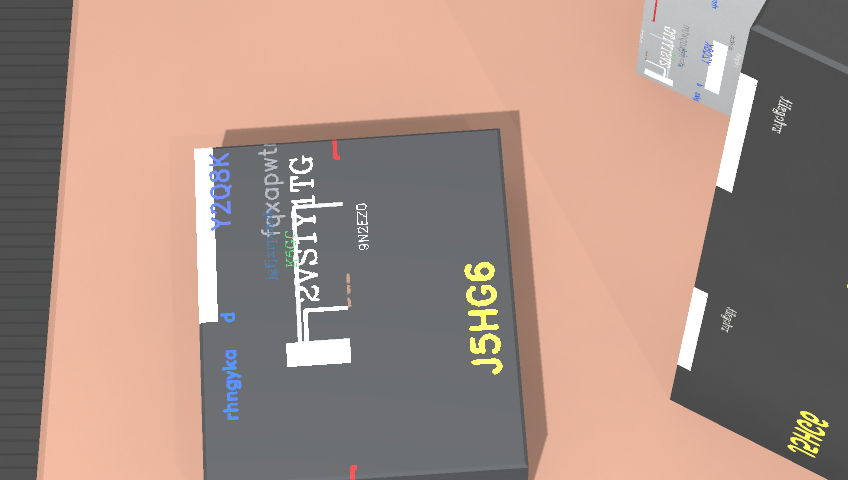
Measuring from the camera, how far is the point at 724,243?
474 mm

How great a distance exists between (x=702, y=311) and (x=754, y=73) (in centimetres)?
11.0

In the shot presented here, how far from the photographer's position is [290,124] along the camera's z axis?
0.597m

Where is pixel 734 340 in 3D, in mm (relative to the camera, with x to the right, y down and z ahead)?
(67, 22, 513)

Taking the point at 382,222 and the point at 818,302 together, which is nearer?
the point at 818,302

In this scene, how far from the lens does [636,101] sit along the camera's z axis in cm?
59.7

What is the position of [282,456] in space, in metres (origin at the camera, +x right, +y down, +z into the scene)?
(-0.032, 0.048, 0.531)

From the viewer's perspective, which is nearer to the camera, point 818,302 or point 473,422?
point 818,302

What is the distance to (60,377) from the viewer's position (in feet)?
1.874

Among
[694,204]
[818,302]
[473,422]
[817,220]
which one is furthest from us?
[694,204]

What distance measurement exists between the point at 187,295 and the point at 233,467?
0.207 ft

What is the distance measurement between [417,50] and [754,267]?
0.155 m

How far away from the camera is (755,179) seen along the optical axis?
17.42 inches

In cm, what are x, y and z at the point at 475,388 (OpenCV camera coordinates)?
(1.2, 3.3, 53.6)

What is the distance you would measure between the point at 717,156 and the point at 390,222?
90 millimetres

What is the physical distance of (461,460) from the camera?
530 millimetres

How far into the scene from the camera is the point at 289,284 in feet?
1.796

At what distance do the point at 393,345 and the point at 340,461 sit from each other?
30 millimetres

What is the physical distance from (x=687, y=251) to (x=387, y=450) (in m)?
0.098

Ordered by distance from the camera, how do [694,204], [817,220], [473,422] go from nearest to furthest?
[817,220] → [473,422] → [694,204]

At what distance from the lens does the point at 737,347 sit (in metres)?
0.516

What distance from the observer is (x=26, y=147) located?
1505 millimetres
